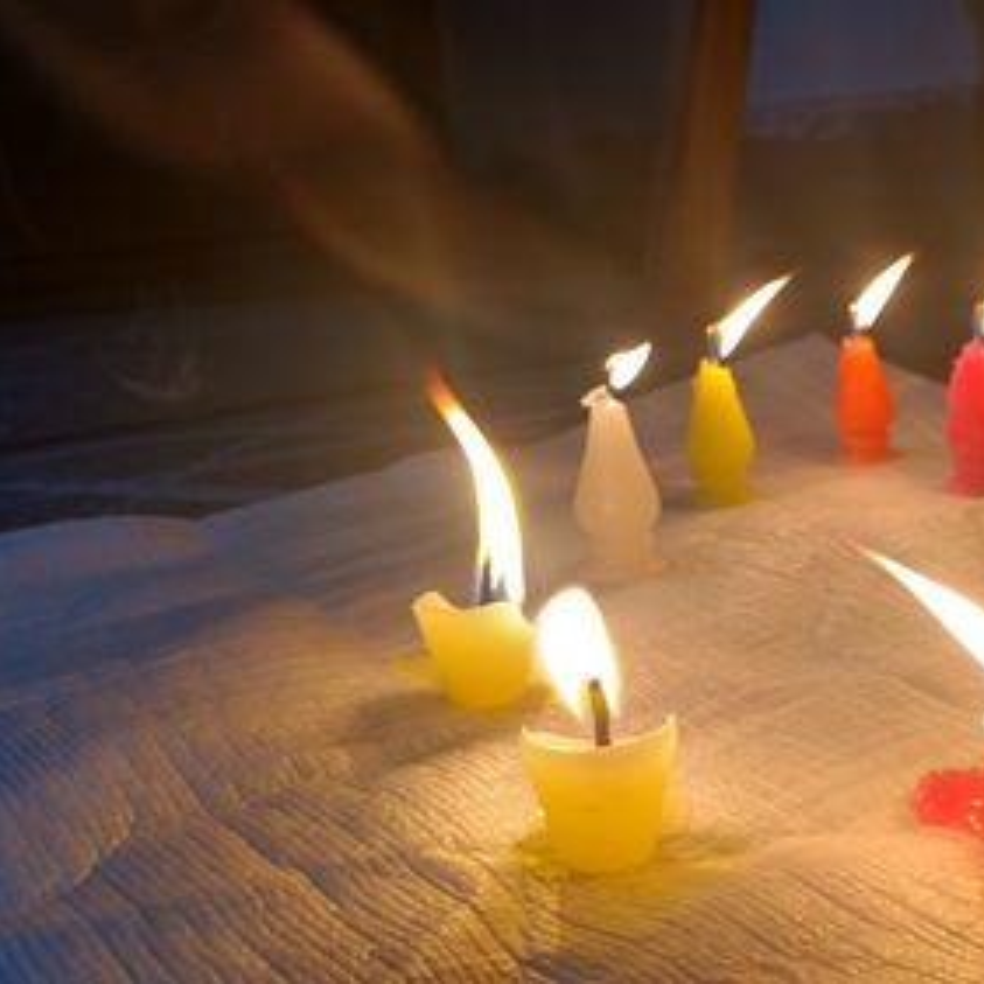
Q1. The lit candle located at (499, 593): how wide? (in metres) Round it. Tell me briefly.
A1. It's about 0.02 meters across.

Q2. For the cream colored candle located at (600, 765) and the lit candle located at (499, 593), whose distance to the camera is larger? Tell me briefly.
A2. The lit candle, it's more distant.

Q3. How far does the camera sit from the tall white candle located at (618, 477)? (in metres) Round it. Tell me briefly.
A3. It's roughly 0.56 meters from the lens.

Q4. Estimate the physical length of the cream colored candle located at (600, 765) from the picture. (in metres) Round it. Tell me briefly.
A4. Somewhere around 0.05 meters.

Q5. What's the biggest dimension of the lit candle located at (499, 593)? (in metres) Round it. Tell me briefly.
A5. My estimate is 0.06 meters.

